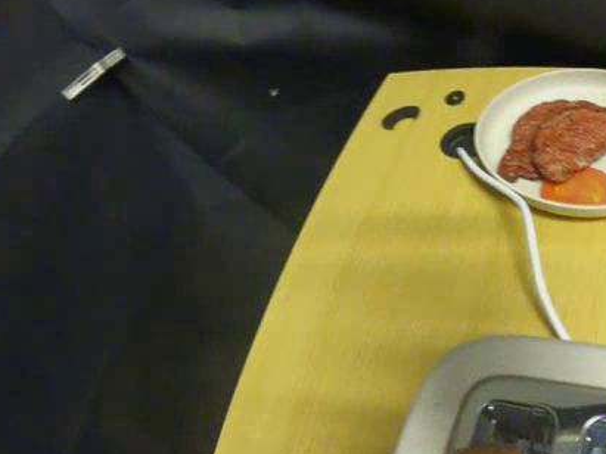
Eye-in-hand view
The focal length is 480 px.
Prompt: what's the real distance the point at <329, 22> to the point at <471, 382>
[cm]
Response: 59.9

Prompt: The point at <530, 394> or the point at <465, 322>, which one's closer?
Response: point at <530, 394>

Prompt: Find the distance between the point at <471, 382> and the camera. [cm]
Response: 15.3

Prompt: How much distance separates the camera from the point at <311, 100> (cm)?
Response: 75.0

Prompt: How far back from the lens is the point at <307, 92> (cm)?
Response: 73.8

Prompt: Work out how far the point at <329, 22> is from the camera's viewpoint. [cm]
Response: 61.1

